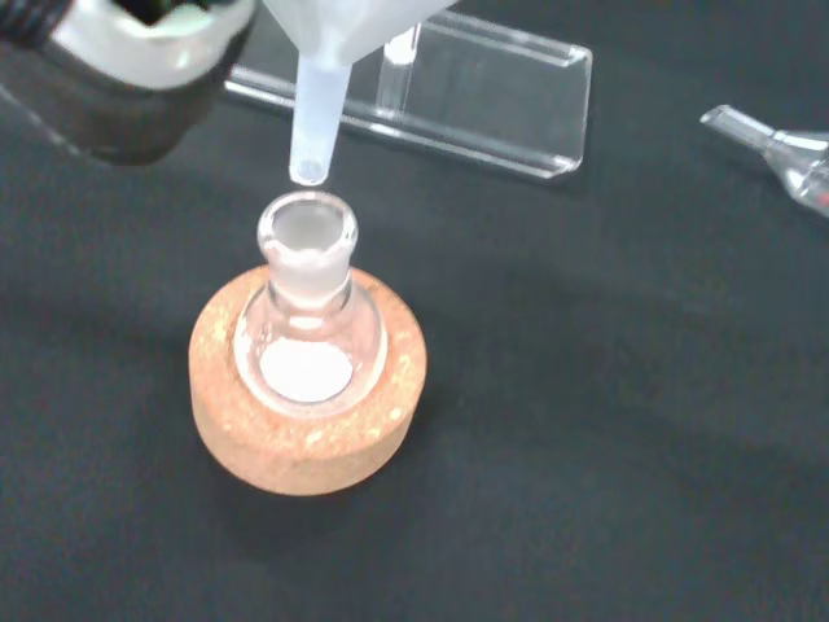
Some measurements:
Before I pick it up, is the small round-bottom flask located at (x=308, y=340) wider than 9 centimetres? Answer yes or no. no
I want to know how far the small round-bottom flask located at (x=308, y=340) is from the camera. Answer in centimetres. Digits only. 24.5
